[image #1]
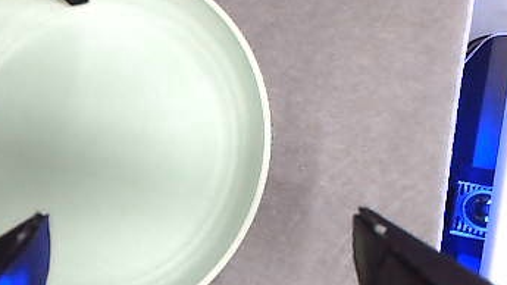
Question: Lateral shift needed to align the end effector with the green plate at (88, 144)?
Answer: 6.2 cm left.

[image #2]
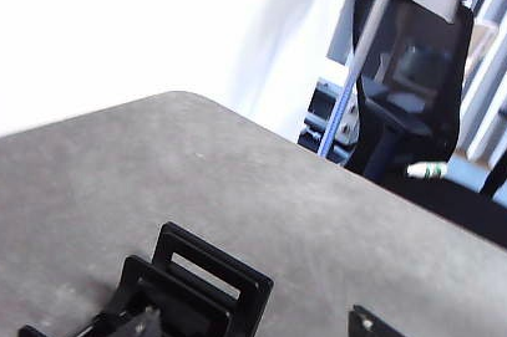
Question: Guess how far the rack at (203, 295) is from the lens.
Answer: 51.0 cm.

